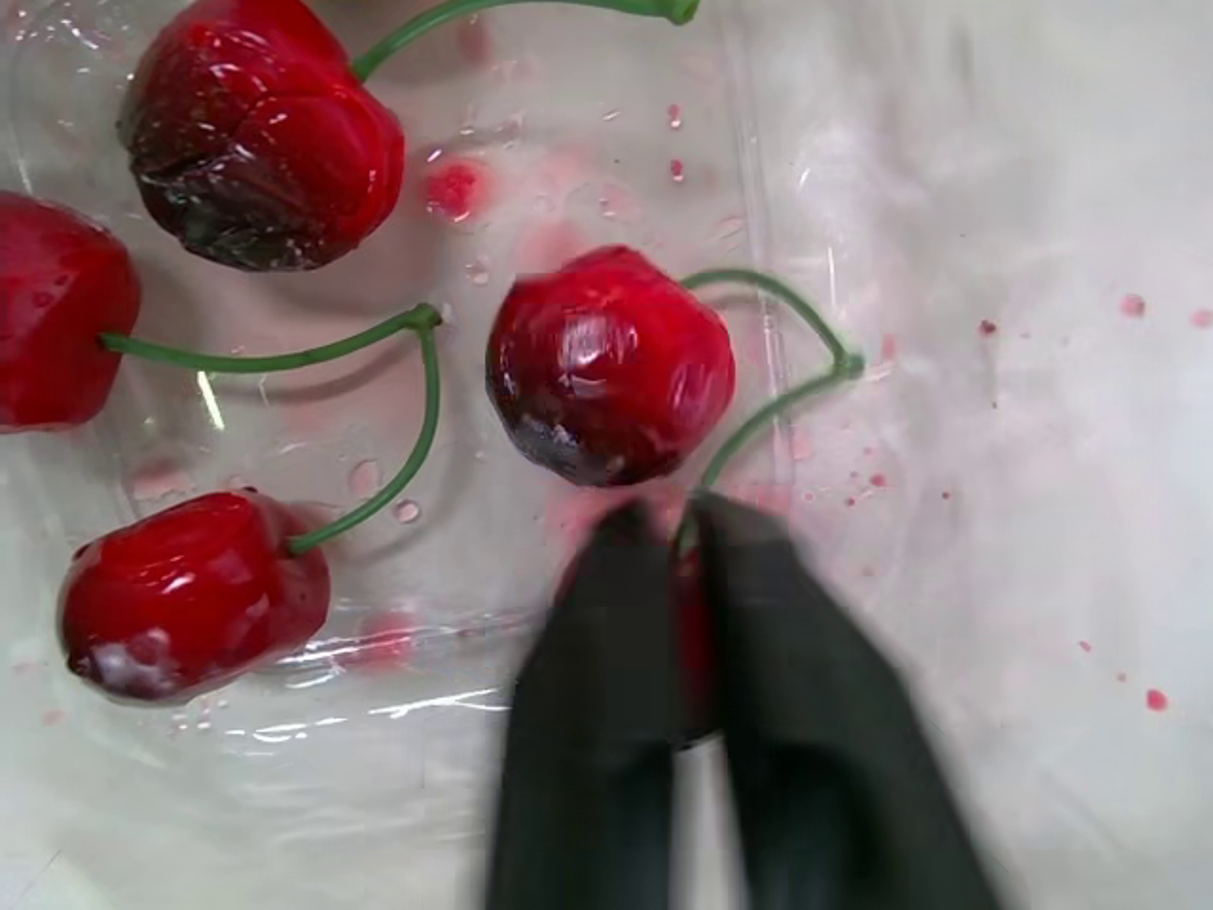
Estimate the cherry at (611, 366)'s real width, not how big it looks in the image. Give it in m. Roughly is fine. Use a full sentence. The estimated width of the cherry at (611, 366) is 0.03 m.
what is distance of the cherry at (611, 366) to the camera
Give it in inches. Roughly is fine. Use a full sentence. The depth of the cherry at (611, 366) is 3 in.
